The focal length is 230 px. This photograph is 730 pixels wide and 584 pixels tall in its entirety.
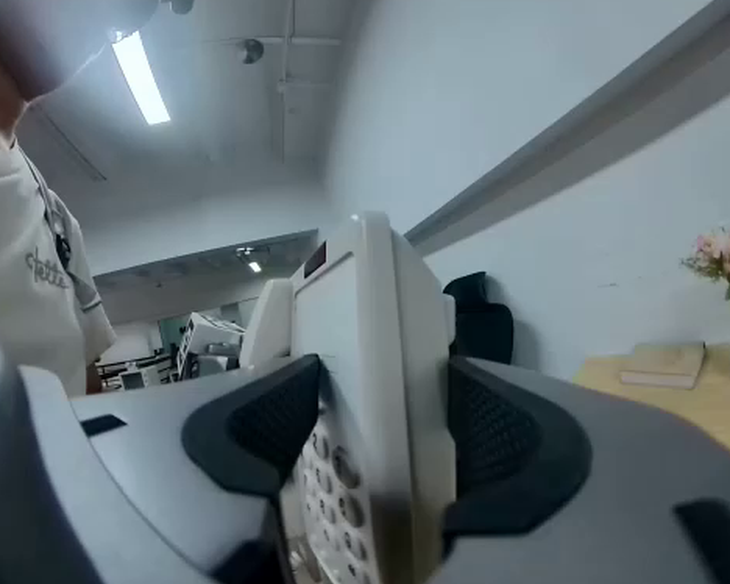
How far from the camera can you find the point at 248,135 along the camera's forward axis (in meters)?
2.38

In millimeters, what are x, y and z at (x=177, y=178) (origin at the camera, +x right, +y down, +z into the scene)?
(-2569, -1387, 2484)

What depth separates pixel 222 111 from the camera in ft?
6.12

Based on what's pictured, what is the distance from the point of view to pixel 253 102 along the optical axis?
1.89 m

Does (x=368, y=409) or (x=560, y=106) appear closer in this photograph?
(x=368, y=409)

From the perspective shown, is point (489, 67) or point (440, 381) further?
point (489, 67)

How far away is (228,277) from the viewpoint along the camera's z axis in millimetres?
4772

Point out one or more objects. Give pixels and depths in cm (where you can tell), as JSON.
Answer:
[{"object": "white telephone", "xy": [389, 306], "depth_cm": 8.3}, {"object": "light shirt", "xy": [19, 275]}, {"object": "book", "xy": [665, 366]}]

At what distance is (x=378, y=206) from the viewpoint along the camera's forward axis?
1604 millimetres

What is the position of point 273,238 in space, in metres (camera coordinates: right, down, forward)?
(-1.210, -0.678, 2.959)

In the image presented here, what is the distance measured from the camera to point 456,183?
0.85m

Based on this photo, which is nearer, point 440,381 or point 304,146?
point 440,381

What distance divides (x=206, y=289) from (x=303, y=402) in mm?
5576

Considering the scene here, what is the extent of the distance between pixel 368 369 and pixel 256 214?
3.27m

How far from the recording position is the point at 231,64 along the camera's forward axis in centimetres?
134.4

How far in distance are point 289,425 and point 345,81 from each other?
229.4cm

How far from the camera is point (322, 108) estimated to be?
2.12m

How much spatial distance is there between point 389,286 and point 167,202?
3670 mm
